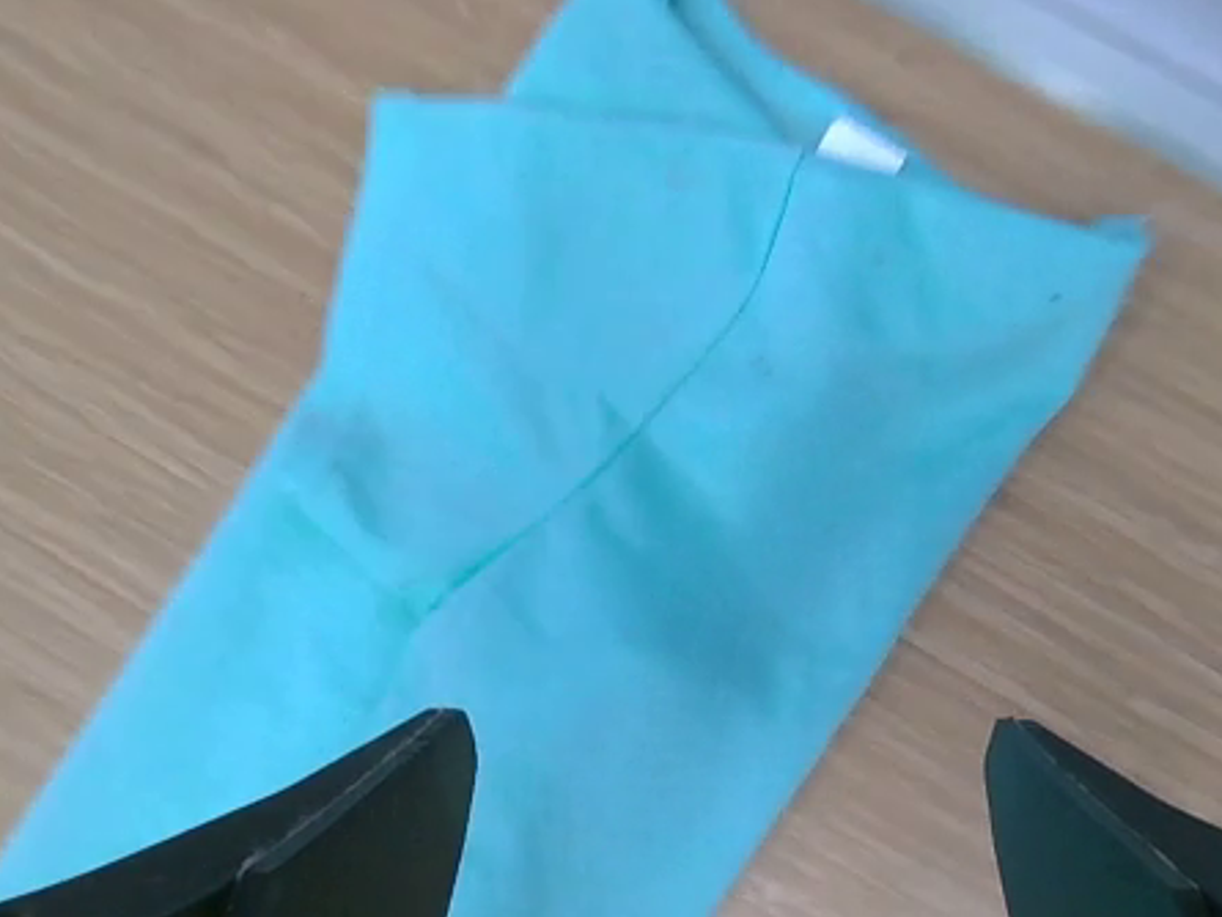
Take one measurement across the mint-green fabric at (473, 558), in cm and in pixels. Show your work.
Real size ≈ 19.7 cm
Endpoints: (284, 428), (797, 782)
Apparent size = √((797 − 284)² + (782 − 428)²) = 623 px
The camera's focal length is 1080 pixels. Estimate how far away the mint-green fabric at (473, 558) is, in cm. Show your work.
Distance = focal length × real size ÷ apparent size = 1080 × 19.7 ÷ 623 = 34.2 cm
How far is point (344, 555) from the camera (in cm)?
33.9
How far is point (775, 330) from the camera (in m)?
0.34
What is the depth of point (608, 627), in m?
0.33
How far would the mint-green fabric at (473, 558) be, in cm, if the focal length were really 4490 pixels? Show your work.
Distance = focal length × real size ÷ apparent size = 4490 × 19.7 ÷ 623 = 142.0 cm
